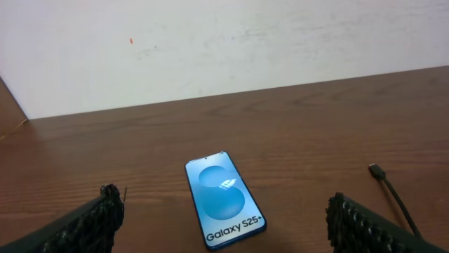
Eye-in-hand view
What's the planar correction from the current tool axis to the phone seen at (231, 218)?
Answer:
7 mm right, 146 mm down
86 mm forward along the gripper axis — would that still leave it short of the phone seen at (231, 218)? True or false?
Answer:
True
